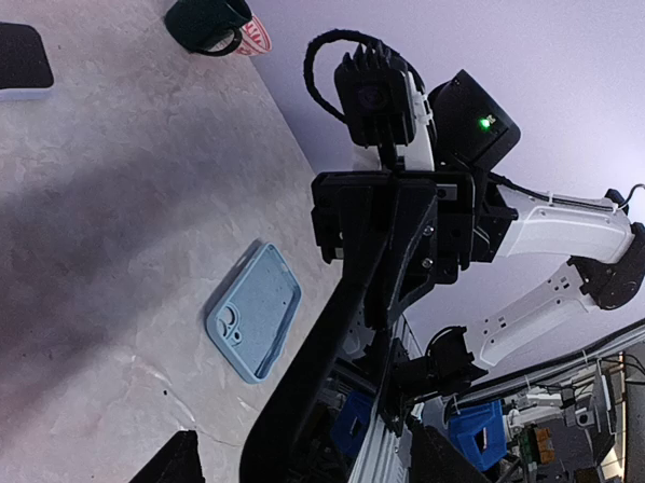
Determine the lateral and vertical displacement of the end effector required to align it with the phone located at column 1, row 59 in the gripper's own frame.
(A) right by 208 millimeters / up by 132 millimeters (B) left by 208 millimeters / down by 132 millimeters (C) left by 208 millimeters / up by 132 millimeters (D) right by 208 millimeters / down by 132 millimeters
C
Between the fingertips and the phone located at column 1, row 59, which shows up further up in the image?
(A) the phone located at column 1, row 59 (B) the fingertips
A
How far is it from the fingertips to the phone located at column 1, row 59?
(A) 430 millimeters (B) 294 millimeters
B
